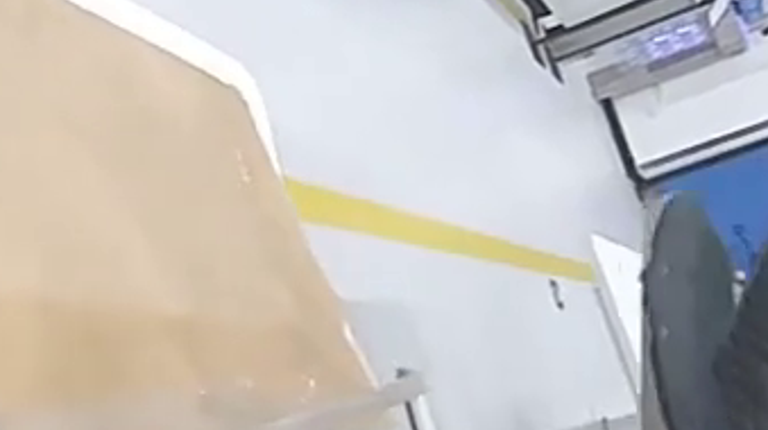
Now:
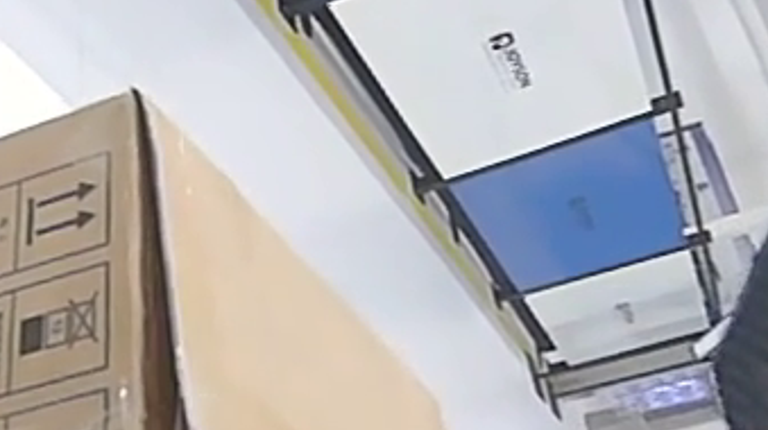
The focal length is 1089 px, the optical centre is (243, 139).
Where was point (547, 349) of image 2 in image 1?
[542, 14]
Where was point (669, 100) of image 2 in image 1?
out of view
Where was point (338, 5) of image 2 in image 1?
out of view
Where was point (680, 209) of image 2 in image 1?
out of view
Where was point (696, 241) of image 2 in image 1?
out of view
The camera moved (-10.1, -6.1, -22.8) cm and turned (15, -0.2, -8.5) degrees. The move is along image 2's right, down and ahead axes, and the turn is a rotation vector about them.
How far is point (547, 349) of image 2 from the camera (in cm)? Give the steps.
Same point in image 1: (542, 14)
Lens distortion: small
Corrected for the turn = (542, 14) rotated by (-15, 0.2, 8.5) degrees = (543, 346)
Parallax in x = 543 − 547 = -4 px, too small to triangulate
Depth by eye ≈ 592.0 cm
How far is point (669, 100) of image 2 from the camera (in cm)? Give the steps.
Same point in image 1: out of view, so can't triangulate
Depth by eye ≈ 410.9 cm
